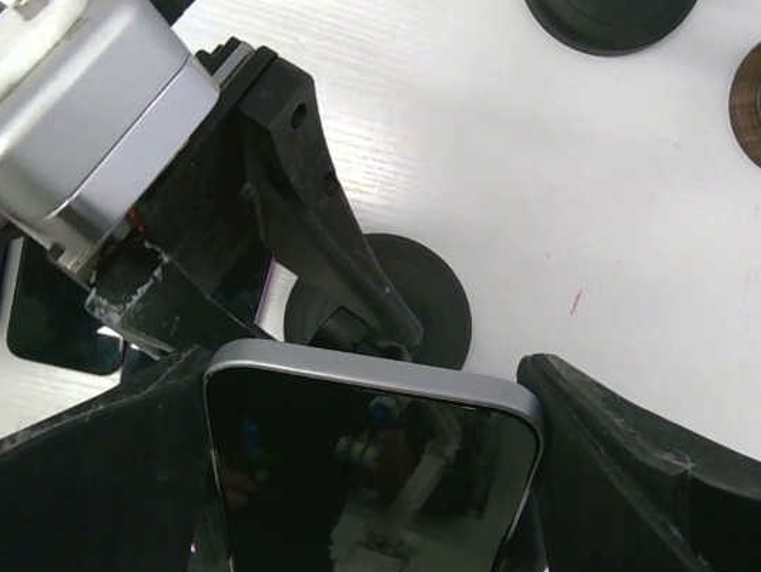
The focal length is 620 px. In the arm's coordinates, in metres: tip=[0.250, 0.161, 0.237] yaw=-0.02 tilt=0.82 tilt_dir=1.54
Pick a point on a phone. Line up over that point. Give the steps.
Phone: pixel (378, 452)
Spot straight below the gripper: (369, 355)
Error right in the image ≈ 0.001 m
Error up in the image ≈ -0.016 m
Image right, in the arm's axes = (cos(yaw), sin(yaw)) = (cos(-0.02), sin(-0.02)) = (1.000, -0.020)
Image up, in the arm's axes = (-sin(yaw), cos(yaw)) = (0.020, 1.000)
Move = error right × image right + error up × image up = 0.001 × (1.000, -0.020) + (-0.016) × (0.020, 1.000) = (0.001, -0.016) m
New position = tip + move = (0.250, 0.161) + (0.001, -0.016) = (0.251, 0.145) m
Distance to move = √(0.001² + (-0.016)²) = 0.016 m
Lined up to begin with (within 0.02 m)? 0.016 < 0.02, so yes
